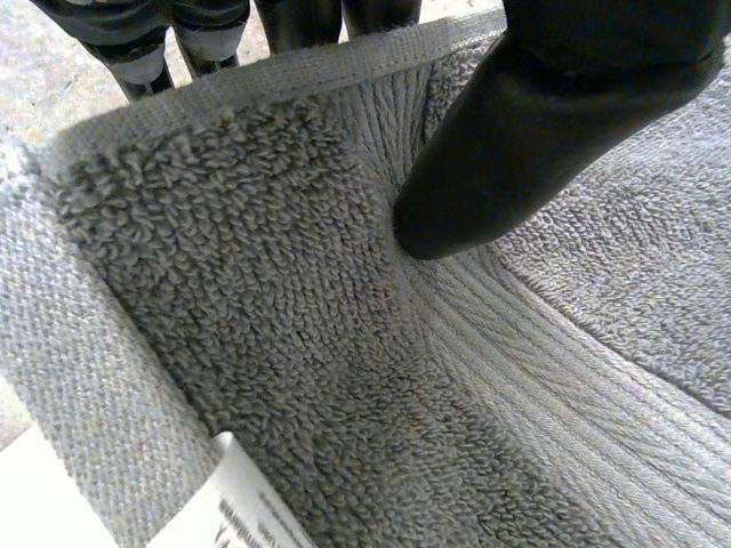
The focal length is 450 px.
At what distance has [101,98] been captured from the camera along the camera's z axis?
1.562 feet

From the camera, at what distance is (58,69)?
453 millimetres

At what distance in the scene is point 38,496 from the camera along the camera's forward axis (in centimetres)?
37.6

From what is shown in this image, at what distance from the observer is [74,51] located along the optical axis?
45.7 centimetres

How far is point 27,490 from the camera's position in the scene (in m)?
0.392

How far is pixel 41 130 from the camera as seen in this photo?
0.454m
